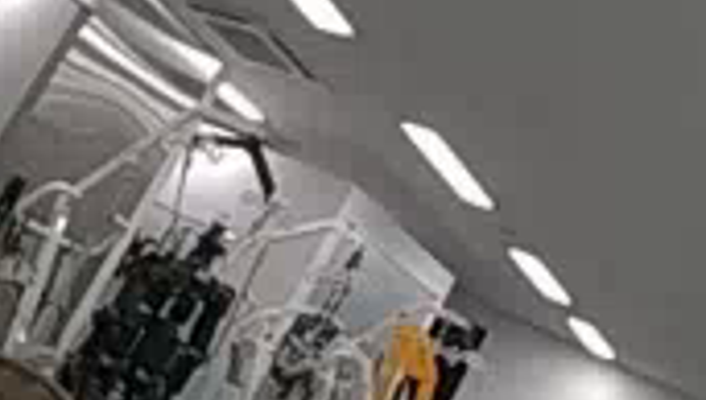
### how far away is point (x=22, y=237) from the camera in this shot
about 143.2in

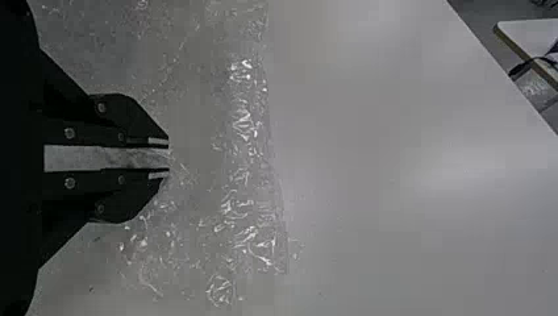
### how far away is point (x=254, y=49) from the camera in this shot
about 10.3in

